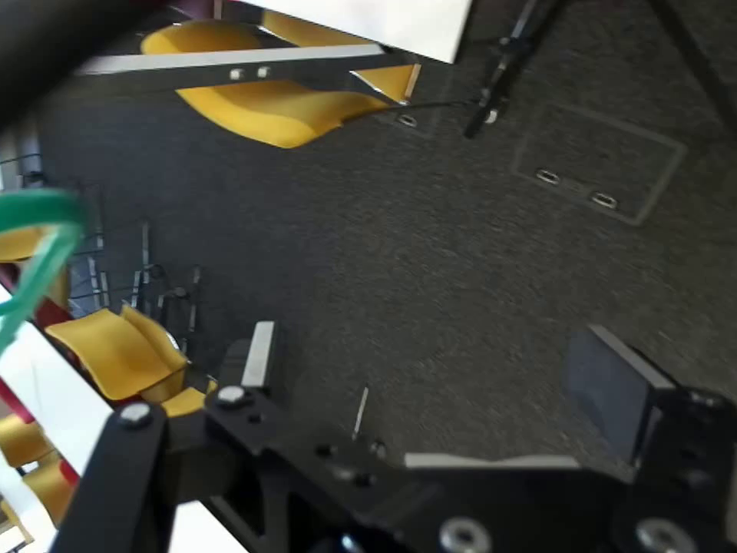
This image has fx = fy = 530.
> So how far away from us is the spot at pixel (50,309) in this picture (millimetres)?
about 2775 millimetres
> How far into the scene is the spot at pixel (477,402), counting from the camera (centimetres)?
about 203 centimetres
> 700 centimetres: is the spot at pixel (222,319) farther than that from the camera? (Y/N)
N
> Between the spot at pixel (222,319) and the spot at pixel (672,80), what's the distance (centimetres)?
about 230 centimetres
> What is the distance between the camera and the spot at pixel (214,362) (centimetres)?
about 310 centimetres
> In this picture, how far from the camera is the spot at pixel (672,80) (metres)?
about 1.30 metres
